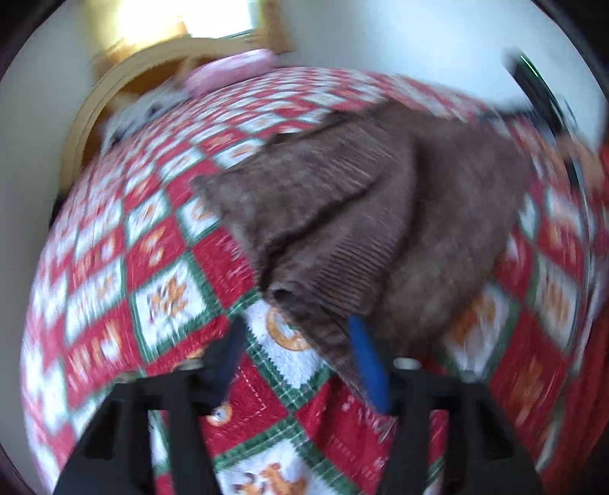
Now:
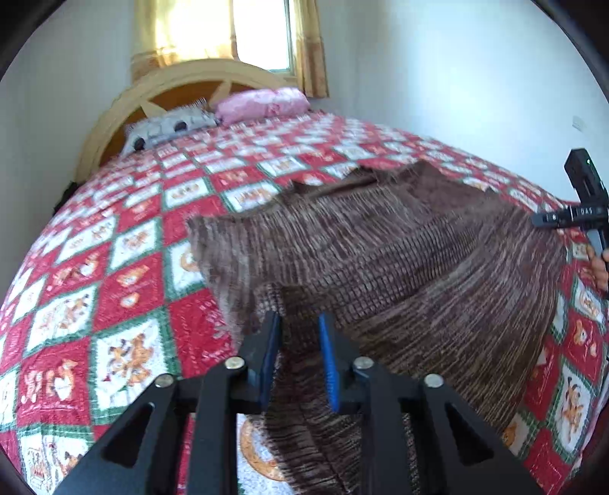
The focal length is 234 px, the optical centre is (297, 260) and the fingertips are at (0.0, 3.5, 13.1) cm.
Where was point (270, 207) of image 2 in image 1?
[257, 157]
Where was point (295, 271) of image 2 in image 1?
[285, 198]
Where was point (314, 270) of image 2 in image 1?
[301, 195]
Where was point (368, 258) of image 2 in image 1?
[346, 180]
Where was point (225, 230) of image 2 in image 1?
[226, 180]
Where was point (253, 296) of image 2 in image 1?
[258, 221]
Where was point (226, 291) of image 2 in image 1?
[236, 223]
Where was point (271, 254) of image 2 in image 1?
[264, 190]
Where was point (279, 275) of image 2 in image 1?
[274, 203]
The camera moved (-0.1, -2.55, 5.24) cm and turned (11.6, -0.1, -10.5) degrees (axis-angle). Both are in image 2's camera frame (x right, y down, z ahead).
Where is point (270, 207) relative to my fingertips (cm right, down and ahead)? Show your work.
In image 1: (257, 157)
Lens distortion: small
Corrected for the turn = (257, 157) rotated by (-11.6, 0.1, 10.5) degrees = (274, 204)
Disparity in x = 274 − 270 = 4 px, too small to triangulate
Depth ≈ 27.9 cm
Right of the camera ≈ -3.4 cm
Down from the camera ≈ -6.4 cm
Offset = (right, down, depth) − fingertips = (-3.4, -6.4, 27.9) − (0.0, 3.5, 13.1) = (-3.4, -9.9, 14.8) cm
Is that point where the fingertips would close? no
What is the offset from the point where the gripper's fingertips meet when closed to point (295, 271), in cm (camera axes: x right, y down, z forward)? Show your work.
In image 1: (285, 198)
Lens distortion: too large to triangulate
Depth ≈ 19.0 cm
Right of the camera = (x − centre x) × depth / focal length = (295 − 297) × 19.0 / 234 = -0.2 cm
Down from the camera = (y − centre y) × depth / focal length = (271 − 260) × 19.0 / 234 = 0.9 cm
Offset = (right, down, depth) − fingertips = (-0.2, 0.9, 19.0) − (0.0, 3.5, 13.1) = (-0.2, -2.6, 5.9) cm
Is that point where the fingertips would close? no
